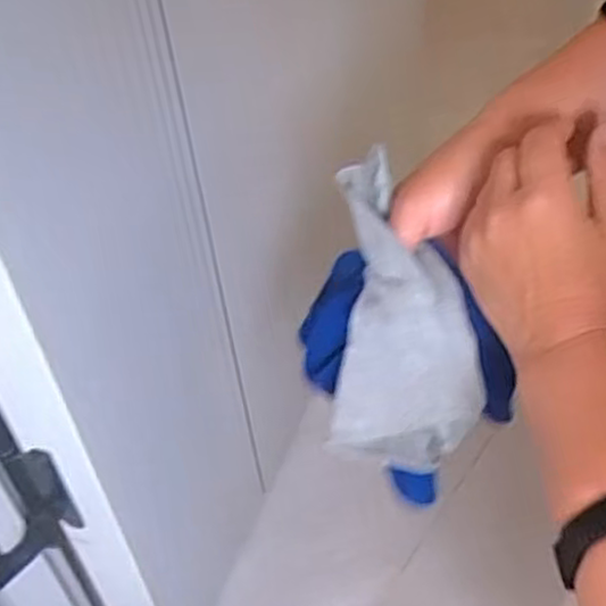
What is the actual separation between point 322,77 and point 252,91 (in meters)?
0.143

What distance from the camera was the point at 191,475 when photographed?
0.729m

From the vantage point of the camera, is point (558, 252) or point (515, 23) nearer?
point (558, 252)

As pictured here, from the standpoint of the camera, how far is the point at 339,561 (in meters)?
0.700

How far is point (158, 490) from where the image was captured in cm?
71.8

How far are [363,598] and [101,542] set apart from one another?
9.86 inches

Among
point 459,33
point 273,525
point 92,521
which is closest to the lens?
point 92,521

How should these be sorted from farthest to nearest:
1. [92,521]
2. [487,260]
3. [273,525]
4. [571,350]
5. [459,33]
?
[459,33] → [273,525] → [92,521] → [487,260] → [571,350]

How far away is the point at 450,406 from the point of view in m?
0.457

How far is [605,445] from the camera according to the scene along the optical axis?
1.056 ft

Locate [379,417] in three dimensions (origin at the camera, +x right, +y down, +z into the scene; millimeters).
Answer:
(45, 67, 461)

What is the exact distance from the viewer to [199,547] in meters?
0.706

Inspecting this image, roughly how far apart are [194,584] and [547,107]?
48.4 cm

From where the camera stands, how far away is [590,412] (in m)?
0.337

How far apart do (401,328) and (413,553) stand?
0.325m

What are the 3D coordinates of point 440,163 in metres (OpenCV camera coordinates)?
(0.080, -0.081, 0.459)

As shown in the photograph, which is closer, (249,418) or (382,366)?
(382,366)

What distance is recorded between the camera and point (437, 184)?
17.85 inches

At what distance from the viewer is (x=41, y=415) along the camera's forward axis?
0.452m

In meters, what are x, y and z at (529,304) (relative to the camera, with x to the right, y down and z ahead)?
(0.113, 0.001, 0.387)

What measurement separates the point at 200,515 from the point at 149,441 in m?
0.080

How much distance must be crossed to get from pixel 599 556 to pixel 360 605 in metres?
0.405

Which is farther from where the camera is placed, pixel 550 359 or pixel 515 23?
pixel 515 23
